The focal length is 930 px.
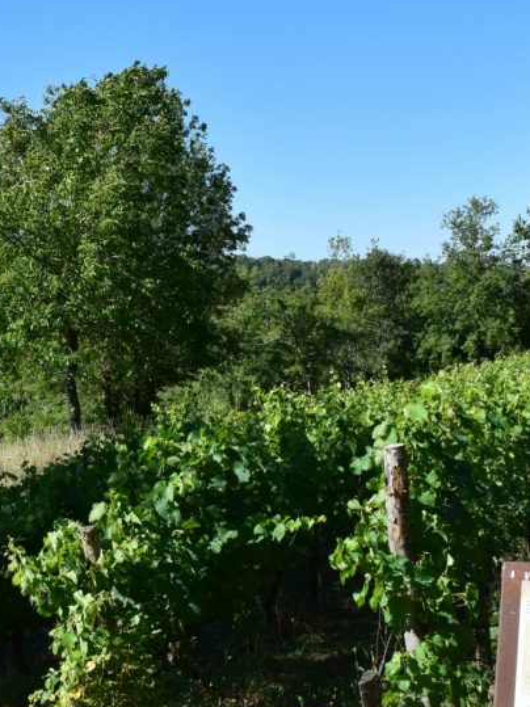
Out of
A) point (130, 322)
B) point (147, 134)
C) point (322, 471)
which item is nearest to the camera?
point (322, 471)

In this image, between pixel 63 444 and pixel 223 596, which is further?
pixel 63 444

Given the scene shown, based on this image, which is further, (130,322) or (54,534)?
(130,322)

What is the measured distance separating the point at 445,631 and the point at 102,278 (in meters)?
15.9

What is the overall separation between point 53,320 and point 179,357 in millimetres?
3641

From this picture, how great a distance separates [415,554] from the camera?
4589 mm

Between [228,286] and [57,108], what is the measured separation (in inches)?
283

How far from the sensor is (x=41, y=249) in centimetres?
2004

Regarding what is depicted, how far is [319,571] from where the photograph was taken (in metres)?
8.65

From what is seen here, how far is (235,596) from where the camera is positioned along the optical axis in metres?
6.24

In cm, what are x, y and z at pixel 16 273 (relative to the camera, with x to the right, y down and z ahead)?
(-535, -171, 2003)

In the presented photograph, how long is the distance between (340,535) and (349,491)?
0.61 meters

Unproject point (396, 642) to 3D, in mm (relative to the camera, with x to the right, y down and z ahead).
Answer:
(896, 1961, 6214)

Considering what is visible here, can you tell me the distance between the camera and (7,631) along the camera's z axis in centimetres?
659

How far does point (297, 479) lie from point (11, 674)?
8.33 ft

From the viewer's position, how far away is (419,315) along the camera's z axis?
173ft

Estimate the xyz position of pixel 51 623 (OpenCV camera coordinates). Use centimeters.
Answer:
(-174, 220, 745)

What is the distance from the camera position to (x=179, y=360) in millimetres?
22451

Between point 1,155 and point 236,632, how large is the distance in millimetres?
18874

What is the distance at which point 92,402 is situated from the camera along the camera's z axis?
84.9ft

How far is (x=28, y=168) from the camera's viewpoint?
72.5 ft

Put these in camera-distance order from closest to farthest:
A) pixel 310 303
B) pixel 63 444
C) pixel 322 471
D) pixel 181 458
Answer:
pixel 181 458, pixel 322 471, pixel 63 444, pixel 310 303

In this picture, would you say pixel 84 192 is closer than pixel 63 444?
No
